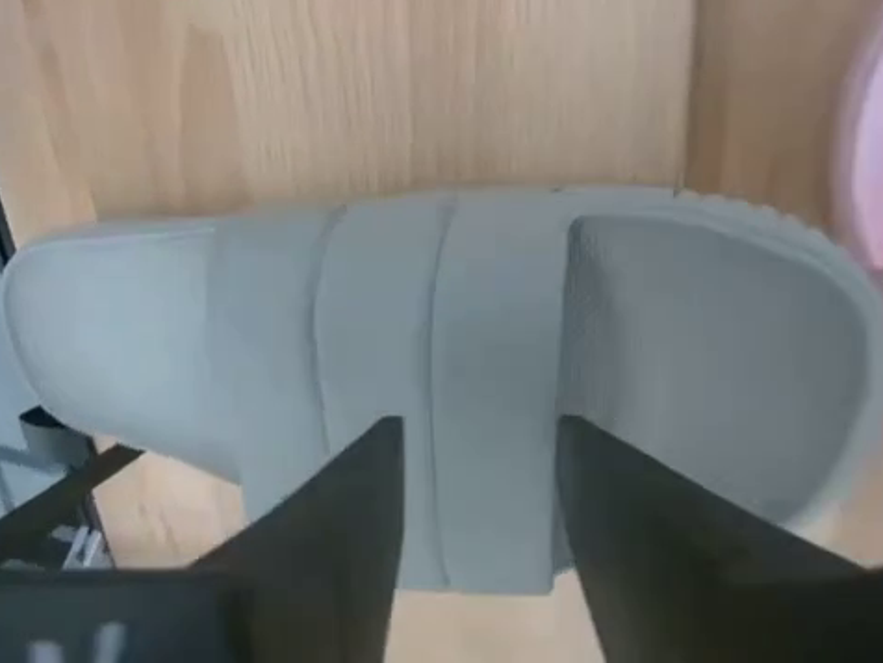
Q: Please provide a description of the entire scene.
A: A light grey slide sandal with a broad, grooved strap lies on a pale wood-grain surface. Two dark gripper fingers extend into view from the bottom, partly covering the sandal. Part of a pink object is visible at the right edge, and some dark items appear at the left edge.
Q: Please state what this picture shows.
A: The picture shows a grey slide sandal on a wood-grain surface, with the dark fingers of a gripper in front of it.
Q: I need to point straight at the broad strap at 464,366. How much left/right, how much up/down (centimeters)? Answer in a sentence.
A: I'd say 0.3 centimetres left and 0.5 centimetres up.
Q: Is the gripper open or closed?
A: The gripper is open.
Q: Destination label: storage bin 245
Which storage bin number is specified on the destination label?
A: Bin 245
